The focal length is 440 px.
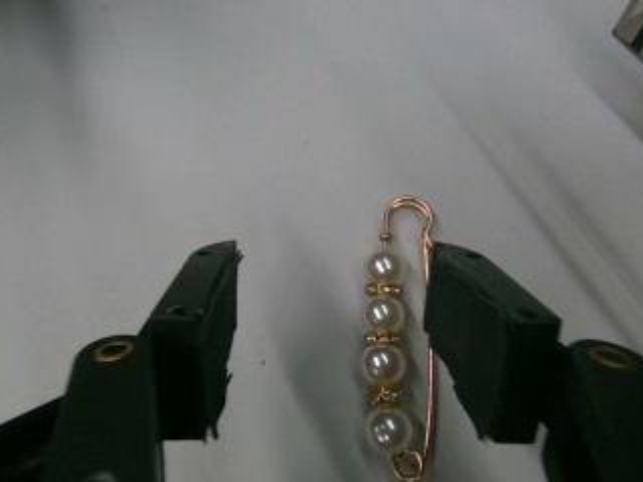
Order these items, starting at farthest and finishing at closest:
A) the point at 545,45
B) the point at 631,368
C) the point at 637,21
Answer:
the point at 545,45
the point at 637,21
the point at 631,368

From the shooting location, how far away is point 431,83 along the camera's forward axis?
0.153 m

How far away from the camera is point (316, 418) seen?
0.118 meters

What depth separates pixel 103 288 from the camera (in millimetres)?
141

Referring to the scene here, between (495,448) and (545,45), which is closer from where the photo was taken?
(495,448)

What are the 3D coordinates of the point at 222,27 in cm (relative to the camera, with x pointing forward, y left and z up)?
(17.8, 4.1, 8.9)

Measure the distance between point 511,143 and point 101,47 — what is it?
0.171 m

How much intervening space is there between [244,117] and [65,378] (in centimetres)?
10.7

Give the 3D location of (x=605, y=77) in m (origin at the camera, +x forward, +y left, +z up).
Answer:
(0.144, -0.090, 0.052)

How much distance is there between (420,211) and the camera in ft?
0.446

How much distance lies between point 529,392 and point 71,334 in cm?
13.2

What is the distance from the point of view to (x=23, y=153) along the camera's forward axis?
16.8cm

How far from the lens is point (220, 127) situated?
159 mm

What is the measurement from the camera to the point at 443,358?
9.0 cm

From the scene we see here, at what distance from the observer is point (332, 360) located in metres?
0.123

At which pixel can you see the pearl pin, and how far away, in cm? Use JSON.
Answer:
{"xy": [390, 352], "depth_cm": 11.6}

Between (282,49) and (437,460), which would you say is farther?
(282,49)

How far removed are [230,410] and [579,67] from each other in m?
0.153
